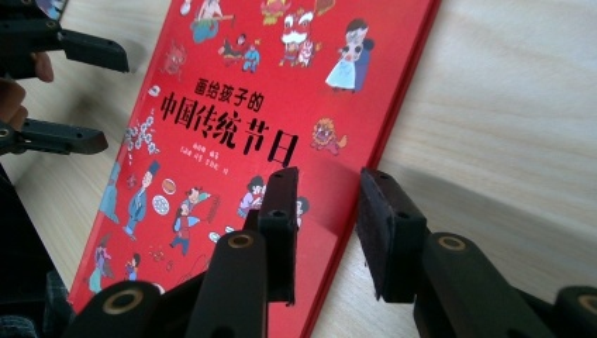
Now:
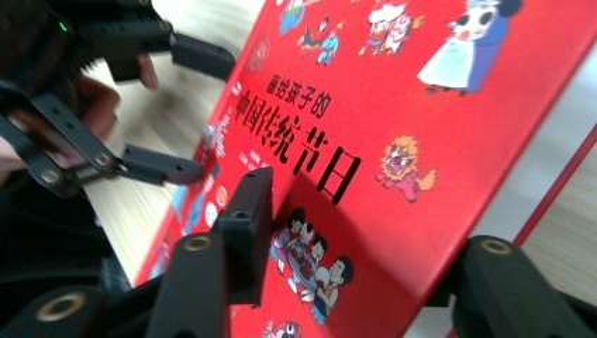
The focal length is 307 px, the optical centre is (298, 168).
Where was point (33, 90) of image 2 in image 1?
out of view
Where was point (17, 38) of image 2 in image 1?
out of view
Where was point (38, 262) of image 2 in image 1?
out of view
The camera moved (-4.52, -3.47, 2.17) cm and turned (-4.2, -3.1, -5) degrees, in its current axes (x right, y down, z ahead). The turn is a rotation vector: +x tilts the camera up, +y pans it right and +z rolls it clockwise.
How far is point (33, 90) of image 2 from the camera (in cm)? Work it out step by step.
Same point in image 1: out of view, so can't triangulate
Depth ≈ 14.8 cm
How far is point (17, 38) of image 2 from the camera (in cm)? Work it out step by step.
Same point in image 1: out of view, so can't triangulate
Depth ≈ 14.9 cm
